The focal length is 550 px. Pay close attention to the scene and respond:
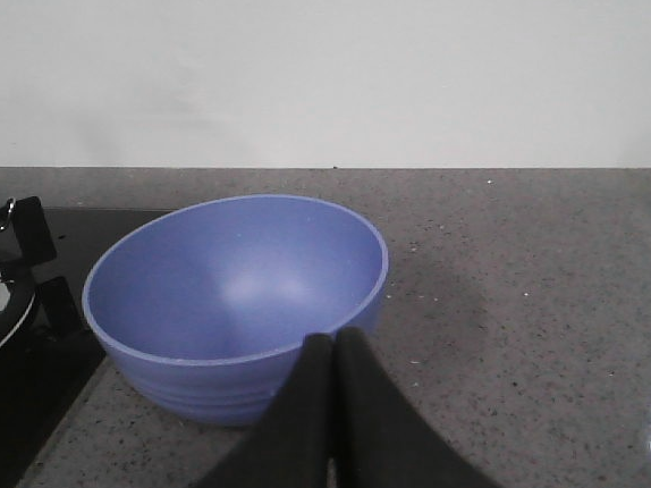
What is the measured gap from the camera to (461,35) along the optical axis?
482 mm

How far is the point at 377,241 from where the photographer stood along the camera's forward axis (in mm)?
292

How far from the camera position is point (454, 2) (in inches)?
18.45

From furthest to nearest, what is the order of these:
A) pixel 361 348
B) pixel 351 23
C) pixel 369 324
1. pixel 351 23
2. pixel 369 324
3. pixel 361 348

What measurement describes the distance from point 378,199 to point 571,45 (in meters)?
0.213

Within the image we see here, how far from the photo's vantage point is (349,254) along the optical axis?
0.318 metres

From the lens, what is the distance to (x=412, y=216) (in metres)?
0.461

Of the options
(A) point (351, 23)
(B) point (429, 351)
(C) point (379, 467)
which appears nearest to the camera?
(C) point (379, 467)

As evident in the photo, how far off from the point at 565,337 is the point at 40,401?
0.294 m

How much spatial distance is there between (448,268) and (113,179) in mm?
350

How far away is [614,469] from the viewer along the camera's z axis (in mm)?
252

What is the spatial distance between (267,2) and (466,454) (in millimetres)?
404

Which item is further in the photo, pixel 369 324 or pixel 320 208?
pixel 320 208

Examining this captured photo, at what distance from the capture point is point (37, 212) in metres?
0.383

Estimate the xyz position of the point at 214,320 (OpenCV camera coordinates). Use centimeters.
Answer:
(-6.6, 4.5, 33.4)

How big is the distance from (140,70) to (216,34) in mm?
88

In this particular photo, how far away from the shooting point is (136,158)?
0.595 meters

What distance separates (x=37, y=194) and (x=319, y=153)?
0.273 meters

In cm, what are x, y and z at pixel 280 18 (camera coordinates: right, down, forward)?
(-4.0, -20.3, 49.6)

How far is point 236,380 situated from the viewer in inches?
8.74

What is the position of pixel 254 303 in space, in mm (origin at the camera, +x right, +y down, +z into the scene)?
(-43, 36, 342)

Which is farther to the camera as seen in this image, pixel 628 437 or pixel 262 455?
pixel 628 437
